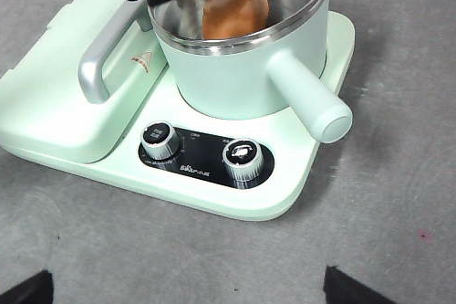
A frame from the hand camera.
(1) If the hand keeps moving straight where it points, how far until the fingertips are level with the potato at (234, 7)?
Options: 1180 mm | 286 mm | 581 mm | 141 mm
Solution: 286 mm
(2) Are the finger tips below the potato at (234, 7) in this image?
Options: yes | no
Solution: yes
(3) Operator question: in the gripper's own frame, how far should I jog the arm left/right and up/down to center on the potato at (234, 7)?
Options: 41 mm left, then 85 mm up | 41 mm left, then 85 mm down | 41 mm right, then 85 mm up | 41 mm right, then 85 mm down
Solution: 41 mm right, then 85 mm up
